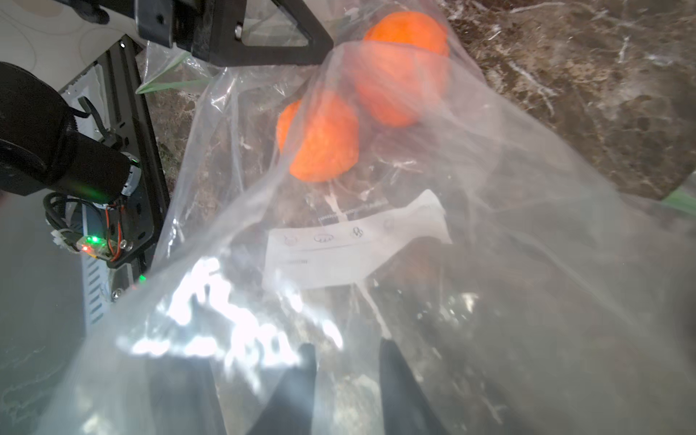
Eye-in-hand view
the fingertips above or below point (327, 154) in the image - below
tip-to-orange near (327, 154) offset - 2 centimeters left, 5 centimeters up, 11 centimeters forward
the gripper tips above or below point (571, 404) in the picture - above
